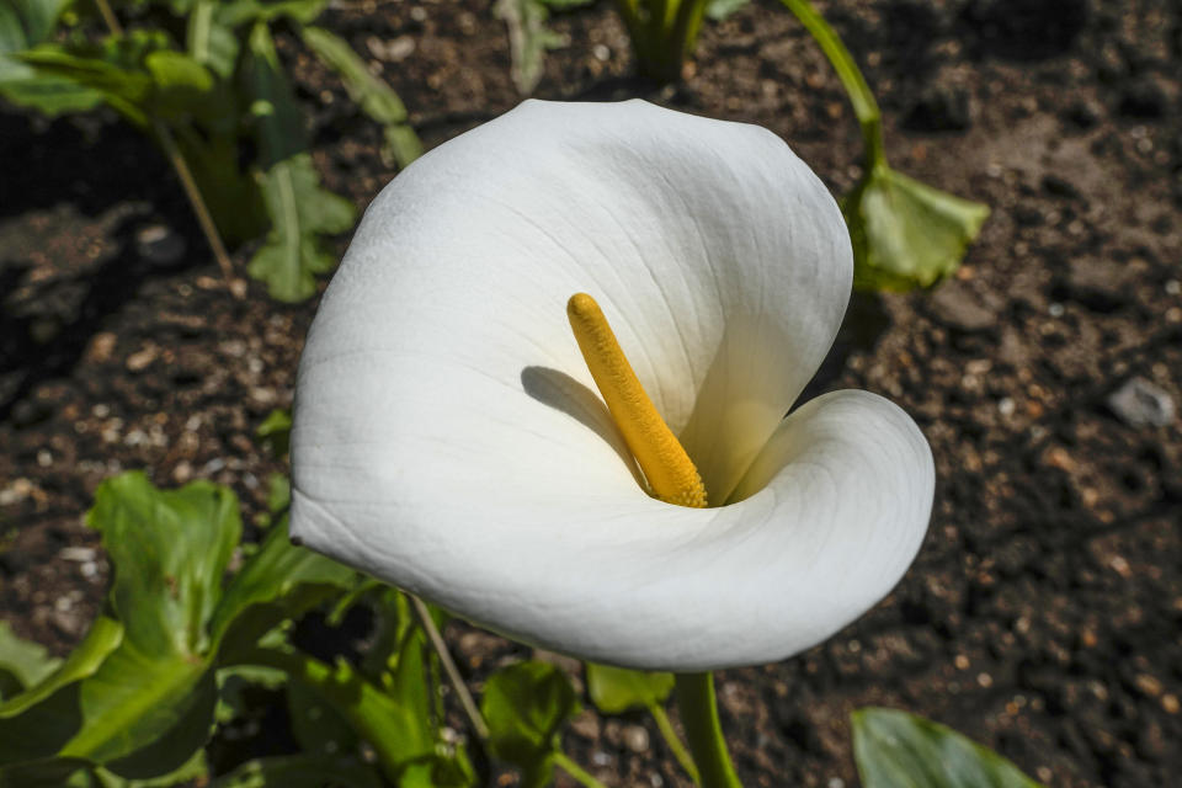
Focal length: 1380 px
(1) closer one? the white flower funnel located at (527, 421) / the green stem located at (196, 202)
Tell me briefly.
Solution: the white flower funnel
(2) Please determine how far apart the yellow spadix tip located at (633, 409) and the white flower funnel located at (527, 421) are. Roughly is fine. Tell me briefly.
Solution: Around 2 centimetres.
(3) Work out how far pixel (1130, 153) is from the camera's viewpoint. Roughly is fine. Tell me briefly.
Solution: The camera is 55 centimetres from pixel (1130, 153).
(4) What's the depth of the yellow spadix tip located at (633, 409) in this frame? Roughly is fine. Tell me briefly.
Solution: Roughly 27 centimetres from the viewpoint.
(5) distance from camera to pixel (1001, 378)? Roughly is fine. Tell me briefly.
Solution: It's 50 centimetres away.
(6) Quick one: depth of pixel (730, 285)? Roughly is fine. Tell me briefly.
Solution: Looks like 28 centimetres.
